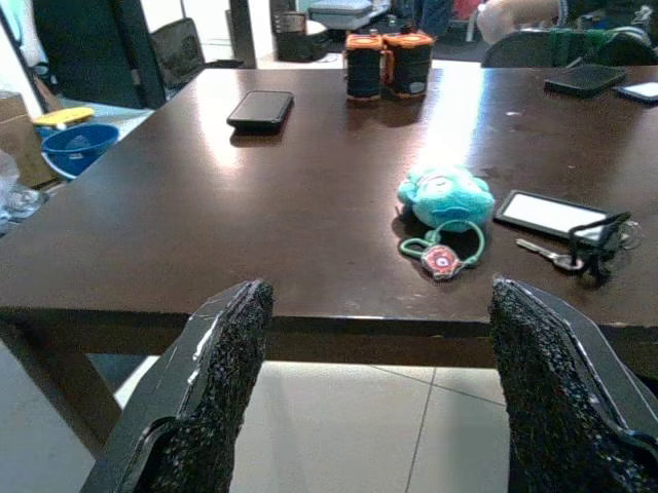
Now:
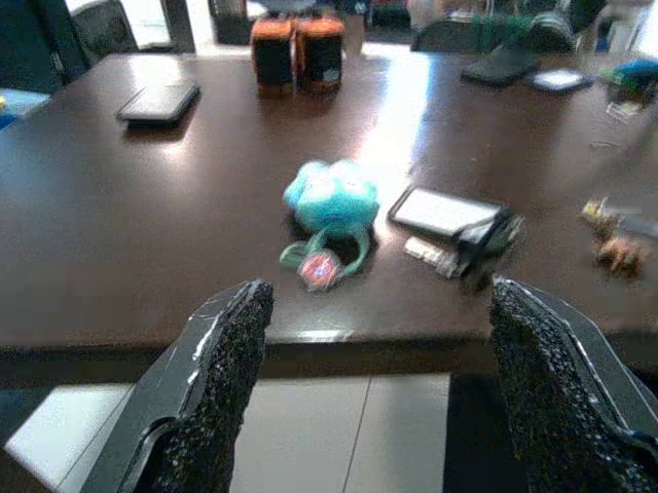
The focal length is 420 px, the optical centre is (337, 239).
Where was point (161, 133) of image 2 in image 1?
[263, 137]
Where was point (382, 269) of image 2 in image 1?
[497, 264]
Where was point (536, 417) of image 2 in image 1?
on the gripper
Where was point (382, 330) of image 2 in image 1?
hidden
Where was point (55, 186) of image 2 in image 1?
[177, 180]
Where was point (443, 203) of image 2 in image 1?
[547, 206]
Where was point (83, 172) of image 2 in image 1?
[199, 169]
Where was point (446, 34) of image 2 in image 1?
[520, 48]
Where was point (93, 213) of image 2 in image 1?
[215, 204]
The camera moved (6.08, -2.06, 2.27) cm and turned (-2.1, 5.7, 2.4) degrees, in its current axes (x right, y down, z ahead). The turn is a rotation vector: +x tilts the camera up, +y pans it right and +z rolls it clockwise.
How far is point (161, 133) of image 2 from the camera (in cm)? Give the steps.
Match in image 1: (263, 137)
Lens distortion: small
Corrected for the turn = (263, 137) rotated by (2.1, -5.7, -2.4) degrees = (213, 122)
Parallax in x = 213 − 161 = 52 px
Pixels from centre = 213 − 337 = -124 px
Depth = (focal length × move right − pixels from centre × move ahead) ÷ parallax = (420 × 6.08 − (-124) × 2.27) ÷ 52 = (2553.6 − (-281.48)) ÷ 52 = 2835.08 ÷ 52 = 54.5 cm
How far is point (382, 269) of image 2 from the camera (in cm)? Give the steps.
Match in image 1: (497, 264)
Lens distortion: small
Corrected for the turn = (497, 264) rotated by (2.1, -5.7, -2.4) degrees = (451, 242)
Parallax in x = 451 − 382 = 69 px
Pixels from centre = 451 − 337 = 114 px
Depth = (focal length × move right − pixels from centre × move ahead) ÷ parallax = (420 × 6.08 − 114 × 2.27) ÷ 69 = (2553.6 − 258.78) ÷ 69 = 2294.82 ÷ 69 = 33.3 cm
